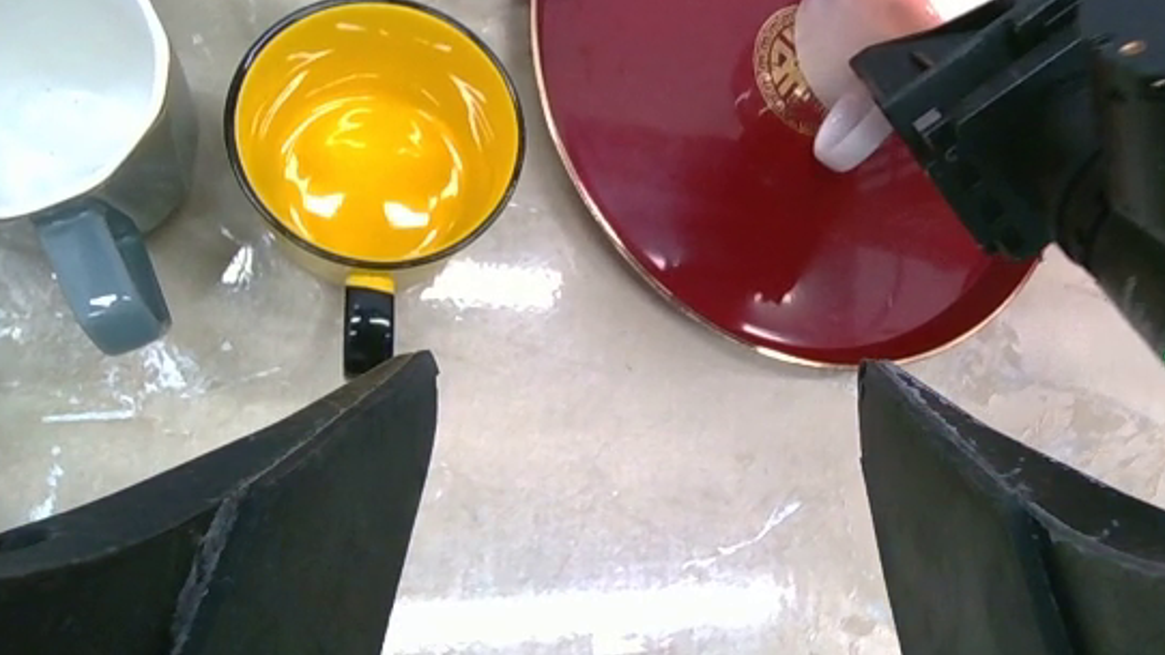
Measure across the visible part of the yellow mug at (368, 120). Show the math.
Real size: about 8.9 cm
Endpoints: (306, 8), (446, 259)
Size in pixels = sqrt((446 - 306)^2 + (259 - 8)^2) = 287 px
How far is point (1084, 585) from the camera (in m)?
0.065
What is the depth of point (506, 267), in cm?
35.2
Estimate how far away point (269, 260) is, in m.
0.318
